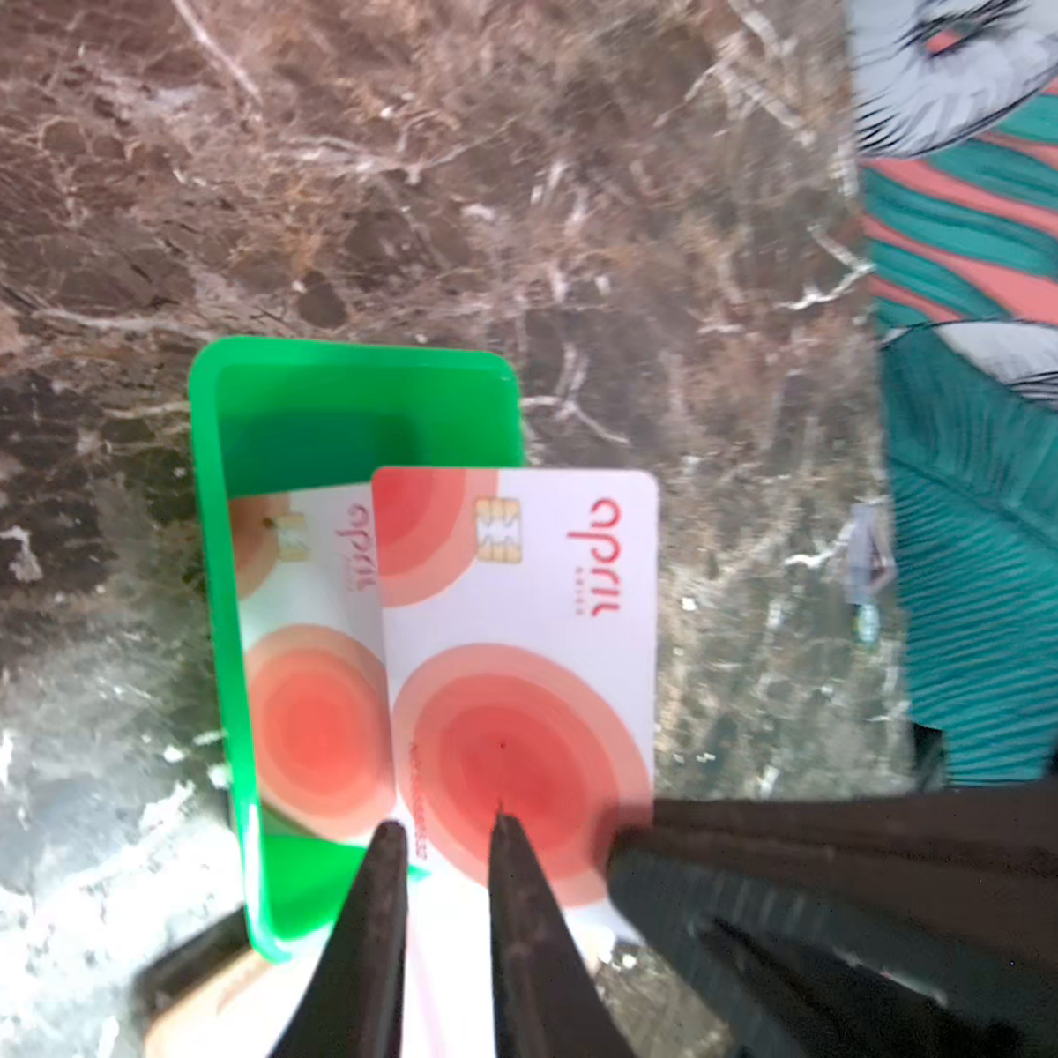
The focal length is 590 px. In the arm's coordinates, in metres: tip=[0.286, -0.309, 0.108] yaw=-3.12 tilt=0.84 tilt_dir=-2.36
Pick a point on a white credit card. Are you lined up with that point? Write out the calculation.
White credit card: pixel (522, 658)
Where the gripper would land, going straight down: (283, 751)
Error right in the picture ~ 0.013 m
Error up in the picture ~ 0.028 m
Picture right, in the arm's axes = (cos(yaw), sin(yaw)) = (cos(-3.12), sin(-3.12)) = (-1.000, -0.022)
Picture up, in the arm's axes = (-sin(yaw), cos(yaw)) = (0.022, -1.000)
Move = error right * picture right + error up * picture up = 0.013 * (-1.000, -0.022) + 0.028 * (0.022, -1.000) = (-0.012, -0.028) m
New position = tip + move = (0.286, -0.309) + (-0.012, -0.028) = (0.274, -0.337) m
Length of the move = sqrt((-0.012)**2 + (-0.028)**2) = 0.030 m
Lined up (within 0.02 m)? 0.030 >= 0.02, so no
